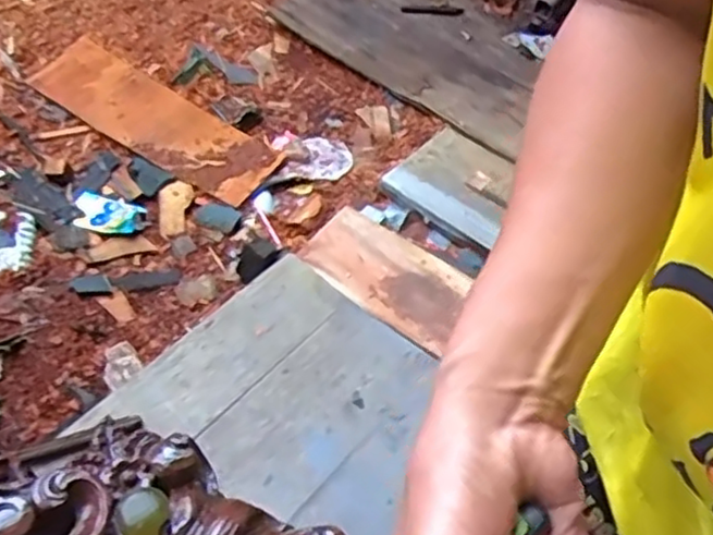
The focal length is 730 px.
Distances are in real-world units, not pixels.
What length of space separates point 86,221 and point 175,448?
4.123 feet

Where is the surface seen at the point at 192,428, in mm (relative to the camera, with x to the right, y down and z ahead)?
(-273, 268, 1204)

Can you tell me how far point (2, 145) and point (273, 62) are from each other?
0.704 meters

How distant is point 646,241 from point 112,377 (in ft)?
3.690

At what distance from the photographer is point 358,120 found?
1812mm

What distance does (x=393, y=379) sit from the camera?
1298mm

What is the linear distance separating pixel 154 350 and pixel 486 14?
1.490 m

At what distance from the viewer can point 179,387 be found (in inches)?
48.84

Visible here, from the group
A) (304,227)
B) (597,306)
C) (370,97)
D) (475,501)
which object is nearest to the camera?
(475,501)

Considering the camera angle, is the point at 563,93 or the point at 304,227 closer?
the point at 563,93

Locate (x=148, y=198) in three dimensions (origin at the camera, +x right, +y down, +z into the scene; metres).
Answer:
(-0.454, -0.150, 1.570)

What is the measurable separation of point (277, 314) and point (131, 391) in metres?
0.302

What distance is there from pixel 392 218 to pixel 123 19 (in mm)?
962

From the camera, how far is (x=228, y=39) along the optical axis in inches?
76.22

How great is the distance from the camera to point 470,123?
1823 millimetres

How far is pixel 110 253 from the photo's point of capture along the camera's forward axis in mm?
1480

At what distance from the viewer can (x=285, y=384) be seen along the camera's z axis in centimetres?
127.0

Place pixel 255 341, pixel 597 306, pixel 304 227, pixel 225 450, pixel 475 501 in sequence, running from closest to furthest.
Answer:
pixel 475 501
pixel 597 306
pixel 225 450
pixel 255 341
pixel 304 227

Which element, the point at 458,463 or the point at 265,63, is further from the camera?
the point at 265,63

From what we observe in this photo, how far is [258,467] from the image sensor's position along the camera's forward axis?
1.160 m

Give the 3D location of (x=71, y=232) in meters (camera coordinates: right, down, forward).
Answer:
(-0.597, -0.073, 1.499)

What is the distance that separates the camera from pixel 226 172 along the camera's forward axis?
5.422ft

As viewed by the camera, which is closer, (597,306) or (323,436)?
(597,306)
